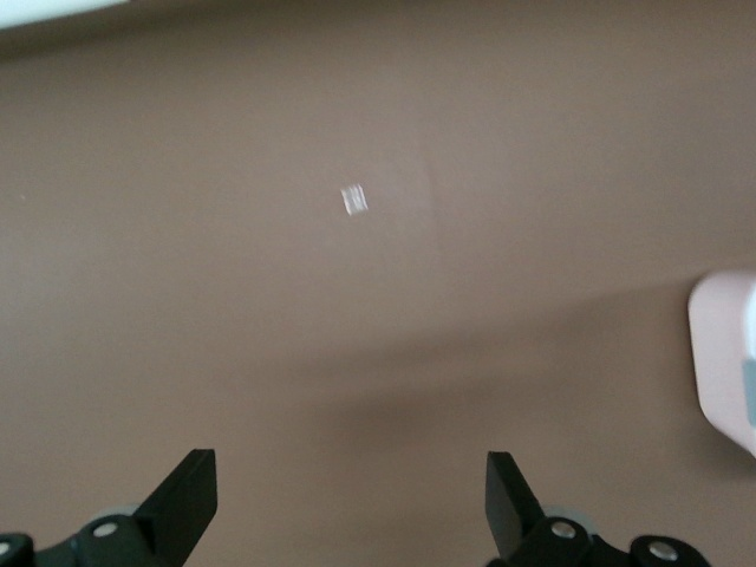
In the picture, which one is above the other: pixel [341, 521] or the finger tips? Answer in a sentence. In the picture, the finger tips are above pixel [341, 521].
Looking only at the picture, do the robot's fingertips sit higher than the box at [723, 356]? No.
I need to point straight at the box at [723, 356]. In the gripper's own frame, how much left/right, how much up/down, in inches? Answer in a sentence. The in-plane displacement from the gripper axis to the box at [723, 356] amounts to 13 inches right and 1 inch down.
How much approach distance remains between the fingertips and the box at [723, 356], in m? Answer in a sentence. Counting only the direction the gripper points, the box at [723, 356] is ahead of the jaw tips by 0.27 metres.
